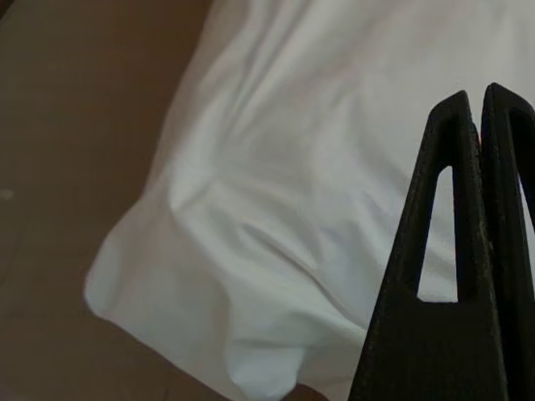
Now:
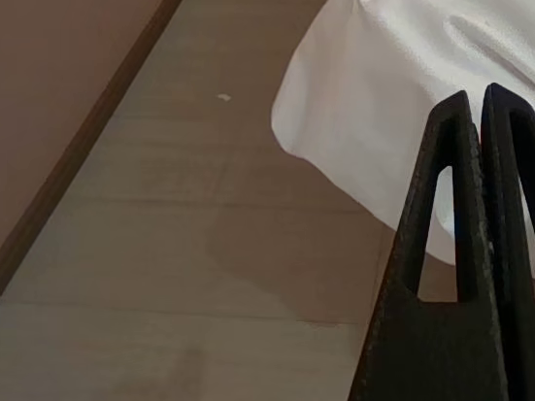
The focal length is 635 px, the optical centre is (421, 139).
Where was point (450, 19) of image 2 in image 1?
[242, 226]
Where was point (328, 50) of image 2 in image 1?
[140, 241]
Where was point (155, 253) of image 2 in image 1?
out of view
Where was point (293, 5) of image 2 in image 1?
[86, 93]
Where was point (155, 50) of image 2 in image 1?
out of view
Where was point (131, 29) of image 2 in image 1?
out of view
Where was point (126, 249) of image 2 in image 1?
out of view
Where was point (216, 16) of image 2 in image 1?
out of view
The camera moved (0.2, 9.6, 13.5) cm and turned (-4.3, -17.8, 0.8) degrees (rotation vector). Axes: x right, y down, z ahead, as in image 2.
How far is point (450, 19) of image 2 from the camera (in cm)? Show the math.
Same point in image 1: (242, 226)
Lens distortion: small
Corrected for the turn = (242, 226) rotated by (4.3, 17.8, -0.8) degrees = (445, 176)
Disparity in y = 176 − 19 = 157 px
Pixels from centre = 176 − 139 = 37 px
Depth = (focal length × move down − pixels from centre × move ahead) / disparity = (635 × 9.6 − 37 × 13.5) / 157 = (6096 − 499.5) / 157 = 5596.5 / 157 = 35.6 cm
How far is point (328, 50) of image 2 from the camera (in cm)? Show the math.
Same point in image 1: (140, 241)
Lens distortion: small
Corrected for the turn = (140, 241) rotated by (4.3, 17.8, -0.8) degrees = (356, 188)
Disparity in y = 188 − 50 = 138 px
Pixels from centre = 188 − 139 = 49 px
Depth = (focal length × move down − pixels from centre × move ahead) / disparity = (635 × 9.6 − 49 × 13.5) / 138 = (6096 − 661.5) / 138 = 5434.5 / 138 = 39.4 cm
